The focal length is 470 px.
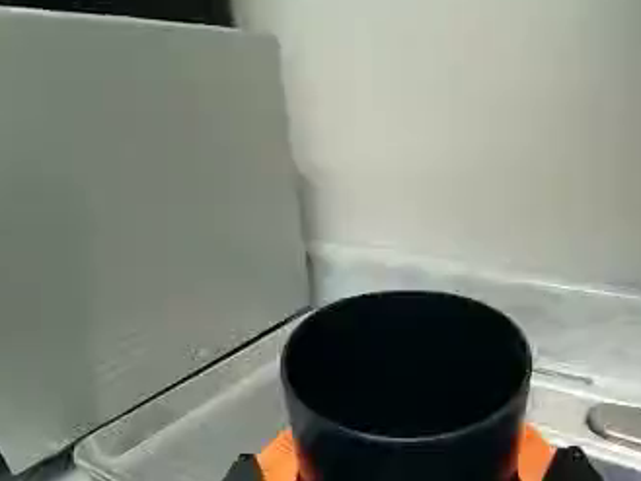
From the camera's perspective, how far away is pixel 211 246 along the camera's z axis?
48.5 cm

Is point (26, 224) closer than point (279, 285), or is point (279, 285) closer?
point (26, 224)

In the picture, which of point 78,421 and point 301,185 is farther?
point 301,185

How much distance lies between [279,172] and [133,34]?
0.178 meters

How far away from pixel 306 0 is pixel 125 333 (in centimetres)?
39.9

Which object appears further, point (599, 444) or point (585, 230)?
point (585, 230)

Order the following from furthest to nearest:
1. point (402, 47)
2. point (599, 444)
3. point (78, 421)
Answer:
point (402, 47) > point (78, 421) > point (599, 444)

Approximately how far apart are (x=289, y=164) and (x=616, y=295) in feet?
1.209

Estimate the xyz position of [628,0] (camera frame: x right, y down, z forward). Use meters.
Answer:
(0.249, -0.194, 0.388)

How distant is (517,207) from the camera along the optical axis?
0.477 meters

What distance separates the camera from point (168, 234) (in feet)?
1.463

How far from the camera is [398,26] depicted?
20.45 inches

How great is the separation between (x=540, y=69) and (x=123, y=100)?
35.0 cm

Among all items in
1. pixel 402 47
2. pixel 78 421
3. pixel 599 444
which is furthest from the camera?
pixel 402 47

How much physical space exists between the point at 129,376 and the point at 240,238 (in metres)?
0.172

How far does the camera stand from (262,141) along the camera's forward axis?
1.712 feet

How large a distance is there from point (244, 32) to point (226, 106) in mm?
70

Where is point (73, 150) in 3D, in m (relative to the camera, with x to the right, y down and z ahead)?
(-0.170, -0.057, 0.382)

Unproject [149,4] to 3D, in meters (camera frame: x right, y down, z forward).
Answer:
(-0.135, -0.185, 0.461)

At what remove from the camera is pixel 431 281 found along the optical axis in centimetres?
53.0

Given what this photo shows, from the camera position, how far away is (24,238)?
35.7cm

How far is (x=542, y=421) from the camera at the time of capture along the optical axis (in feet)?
1.216

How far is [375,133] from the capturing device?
564 mm
